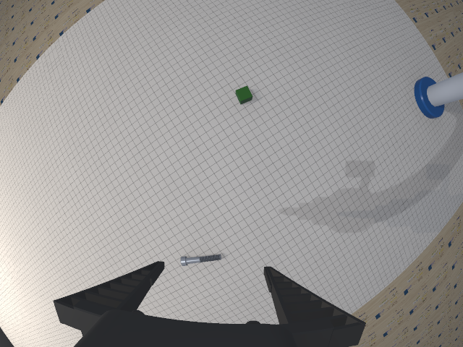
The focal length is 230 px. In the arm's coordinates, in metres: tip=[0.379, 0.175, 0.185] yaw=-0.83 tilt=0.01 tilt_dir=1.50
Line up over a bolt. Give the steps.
Bolt: at (199, 259)
Spot straight below the gripper: (226, 209)
Gap right in the picture ≈ -0.039 m
Gap up in the picture ≈ -0.080 m
Picture right, in the arm's axes = (cos(yaw), sin(yaw)) = (cos(-0.83), sin(-0.83)) = (0.675, -0.738)
Picture up, in the arm's axes = (-sin(yaw), cos(yaw)) = (0.738, 0.675)
Move = gap right × picture right + gap up × picture up = -0.039 × (0.675, -0.738) + (-0.080) × (0.738, 0.675) = (-0.085, -0.025) m
Target = tip + move = (0.379, 0.175) + (-0.085, -0.025) = (0.294, 0.150) m
Distance to move = √((-0.085)² + (-0.025)²) = 0.089 m
Lined up to begin with (within 0.02 m)? 0.089 ≥ 0.02, so no
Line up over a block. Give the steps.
Block: at (244, 95)
Spot straight below the gripper: (226, 209)
Gap right in the picture ≈ 0.023 m
Gap up in the picture ≈ 0.173 m
Picture right, in the arm's axes = (cos(yaw), sin(yaw)) = (cos(-0.83), sin(-0.83)) = (0.675, -0.738)
Picture up, in the arm's axes = (-sin(yaw), cos(yaw)) = (0.738, 0.675)
Move = gap right × picture right + gap up × picture up = 0.023 × (0.675, -0.738) + 0.173 × (0.738, 0.675) = (0.143, 0.100) m
Target = tip + move = (0.379, 0.175) + (0.143, 0.100) = (0.522, 0.275) m
Distance to move = √(0.143² + 0.100²) = 0.174 m
Lined up to begin with (within 0.02 m)? 0.174 ≥ 0.02, so no
